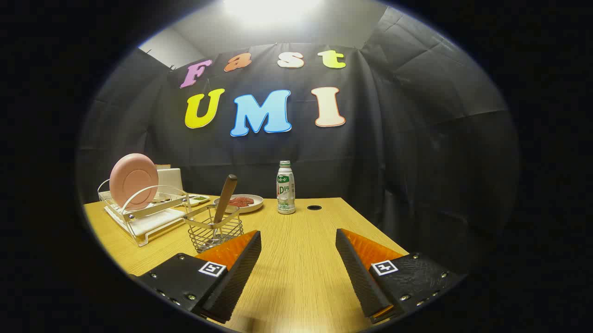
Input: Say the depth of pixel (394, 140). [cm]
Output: around 65.8 cm
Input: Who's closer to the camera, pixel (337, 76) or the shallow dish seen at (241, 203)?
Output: the shallow dish seen at (241, 203)
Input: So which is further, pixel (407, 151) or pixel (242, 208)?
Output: pixel (407, 151)
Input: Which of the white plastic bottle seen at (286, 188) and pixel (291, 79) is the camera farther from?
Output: pixel (291, 79)
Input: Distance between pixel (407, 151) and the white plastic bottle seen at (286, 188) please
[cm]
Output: around 57.0 cm
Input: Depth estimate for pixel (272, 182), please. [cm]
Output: around 77.1 cm
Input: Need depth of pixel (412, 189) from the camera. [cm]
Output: around 54.0 cm
